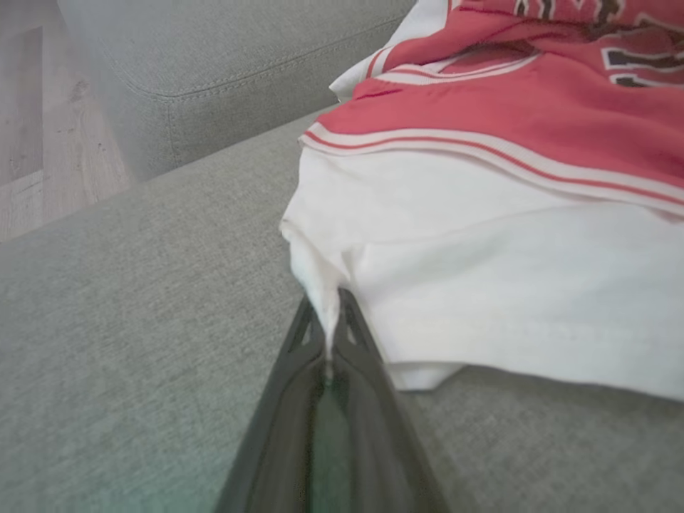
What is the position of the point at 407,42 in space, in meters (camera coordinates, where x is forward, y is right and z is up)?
(0.191, 0.035, 0.115)

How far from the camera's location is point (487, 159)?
0.426 ft

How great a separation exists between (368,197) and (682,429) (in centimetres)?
10.5

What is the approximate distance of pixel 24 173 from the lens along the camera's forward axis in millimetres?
783

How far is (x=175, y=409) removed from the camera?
8.8 centimetres

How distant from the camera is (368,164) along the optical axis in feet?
0.465

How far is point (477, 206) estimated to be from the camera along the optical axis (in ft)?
0.387

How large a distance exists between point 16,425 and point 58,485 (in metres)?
0.026

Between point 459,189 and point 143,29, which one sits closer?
point 459,189

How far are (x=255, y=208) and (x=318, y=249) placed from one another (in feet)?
0.134

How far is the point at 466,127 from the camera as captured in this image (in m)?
0.142

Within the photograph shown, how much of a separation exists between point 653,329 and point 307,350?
83 millimetres

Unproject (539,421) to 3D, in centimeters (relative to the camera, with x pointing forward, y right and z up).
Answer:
(7.9, 4.5, -3.8)

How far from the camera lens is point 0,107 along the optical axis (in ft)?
3.281

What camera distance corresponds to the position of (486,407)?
3.22 inches

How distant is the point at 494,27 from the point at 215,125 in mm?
230

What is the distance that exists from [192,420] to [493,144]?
5.35 inches

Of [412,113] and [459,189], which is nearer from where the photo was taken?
[459,189]

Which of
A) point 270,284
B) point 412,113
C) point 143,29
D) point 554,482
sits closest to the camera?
point 554,482

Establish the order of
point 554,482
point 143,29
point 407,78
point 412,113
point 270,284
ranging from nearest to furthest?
point 554,482
point 270,284
point 412,113
point 407,78
point 143,29

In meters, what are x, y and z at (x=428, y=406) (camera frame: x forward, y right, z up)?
(0.083, 0.021, -0.036)

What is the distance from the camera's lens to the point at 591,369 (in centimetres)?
8.2

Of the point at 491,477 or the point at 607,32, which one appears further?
the point at 607,32
